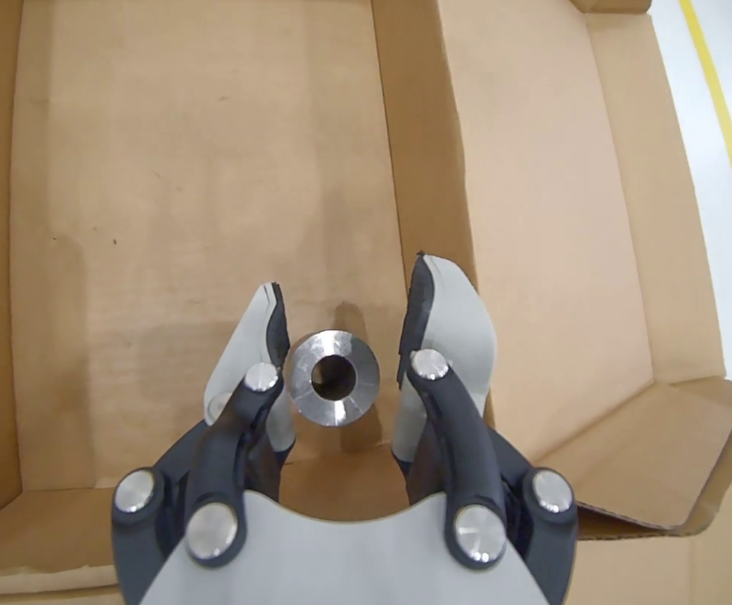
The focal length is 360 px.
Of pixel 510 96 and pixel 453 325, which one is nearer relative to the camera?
pixel 453 325

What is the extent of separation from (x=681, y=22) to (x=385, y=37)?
5.748 feet

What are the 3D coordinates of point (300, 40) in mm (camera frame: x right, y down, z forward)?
(-40, -156, 201)

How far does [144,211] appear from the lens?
18.0cm

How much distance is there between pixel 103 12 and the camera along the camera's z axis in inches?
7.00

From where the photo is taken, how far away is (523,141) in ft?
0.569

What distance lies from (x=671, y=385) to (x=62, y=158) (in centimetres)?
41.3

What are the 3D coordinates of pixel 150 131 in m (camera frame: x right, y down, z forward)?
(-0.116, -0.091, 0.182)

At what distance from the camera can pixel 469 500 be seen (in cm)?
6.3

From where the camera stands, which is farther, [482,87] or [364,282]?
[364,282]

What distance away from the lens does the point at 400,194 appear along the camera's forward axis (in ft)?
0.666

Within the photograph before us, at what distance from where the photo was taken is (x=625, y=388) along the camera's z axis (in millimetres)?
226

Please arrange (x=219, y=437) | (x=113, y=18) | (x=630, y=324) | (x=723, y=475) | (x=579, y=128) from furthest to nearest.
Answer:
1. (x=630, y=324)
2. (x=579, y=128)
3. (x=113, y=18)
4. (x=723, y=475)
5. (x=219, y=437)

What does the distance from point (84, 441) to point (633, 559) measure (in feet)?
0.977

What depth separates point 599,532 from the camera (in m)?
0.130

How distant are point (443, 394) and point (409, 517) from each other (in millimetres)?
29

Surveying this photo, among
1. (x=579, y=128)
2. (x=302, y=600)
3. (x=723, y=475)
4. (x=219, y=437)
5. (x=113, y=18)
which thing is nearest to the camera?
(x=302, y=600)

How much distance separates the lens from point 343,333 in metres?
0.147

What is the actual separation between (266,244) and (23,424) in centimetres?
14.5

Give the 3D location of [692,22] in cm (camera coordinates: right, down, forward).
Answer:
(125.1, -106.5, 118.1)

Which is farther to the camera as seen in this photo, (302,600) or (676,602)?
(676,602)

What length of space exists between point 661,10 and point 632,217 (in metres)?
1.574

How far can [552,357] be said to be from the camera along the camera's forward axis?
0.168 meters
